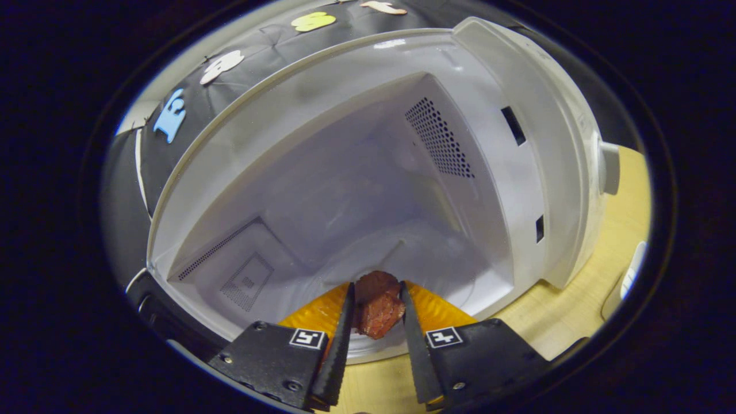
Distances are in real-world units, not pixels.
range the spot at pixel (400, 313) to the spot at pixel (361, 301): 30 mm
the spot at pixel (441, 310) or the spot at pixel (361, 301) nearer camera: The spot at pixel (441, 310)
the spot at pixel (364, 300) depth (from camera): 112 mm
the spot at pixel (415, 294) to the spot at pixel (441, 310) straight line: 27 mm
